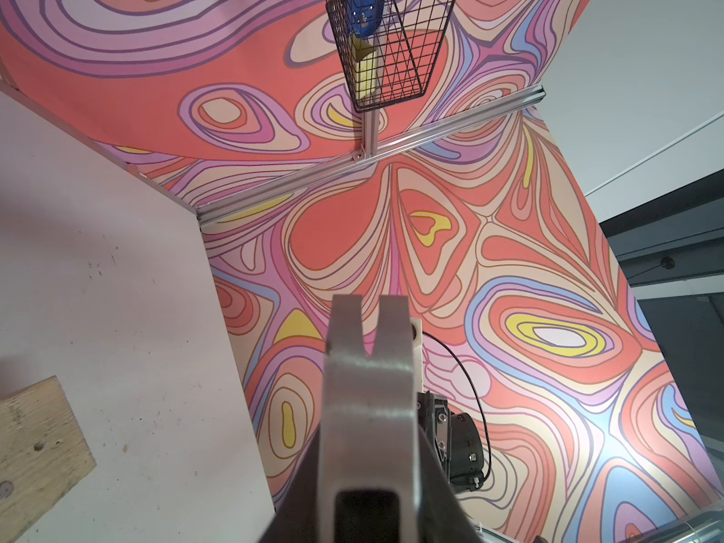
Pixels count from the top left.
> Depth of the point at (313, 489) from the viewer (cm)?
6.6 centimeters.
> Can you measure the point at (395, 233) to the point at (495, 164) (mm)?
321 millimeters.
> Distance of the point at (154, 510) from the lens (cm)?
34.3 centimeters.
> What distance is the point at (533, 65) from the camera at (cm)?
73.8 centimeters.
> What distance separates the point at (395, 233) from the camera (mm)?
773 millimeters.
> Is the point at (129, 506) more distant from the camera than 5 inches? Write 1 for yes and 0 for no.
1
